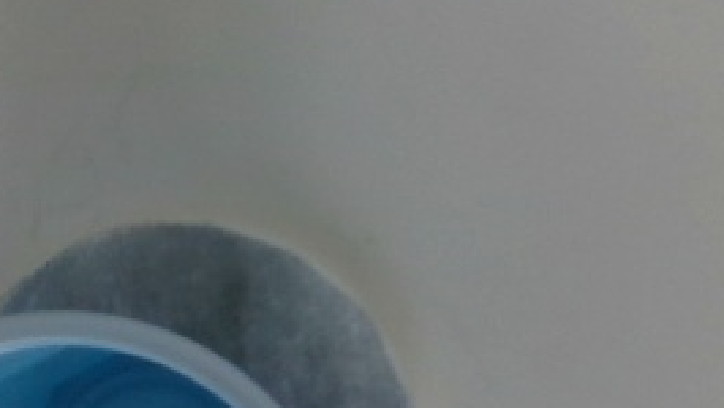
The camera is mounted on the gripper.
Q1. Give the depth of point (x=409, y=102) relative to the camera. In centimetres, please.
A1. about 22.9 centimeters

Q2. How far does the camera sit from point (x=695, y=333), in centimetres?
A2. about 23.0 centimeters

Q3. What's the z-distance of point (x=112, y=202) from the camera, in centimetres?
A3. about 23.0 centimeters

Q4. Taking 46 centimeters as the threshold, is point (x=191, y=31) beyond it from the camera?
A4. no

Q5. How far is point (x=627, y=262) from point (x=703, y=156), in centimetres?
A5. about 2.3 centimeters

Q6. Next, the distance between point (x=409, y=102) and point (x=695, y=333). In centimetres, please.
A6. about 6.7 centimeters

Q7. What's the distance to point (x=703, y=156) from the camera position, in centimetres?
A7. about 23.0 centimeters

Q8. Length of the straight line joining point (x=191, y=31) and point (x=360, y=289), in centimetres?
A8. about 5.7 centimeters

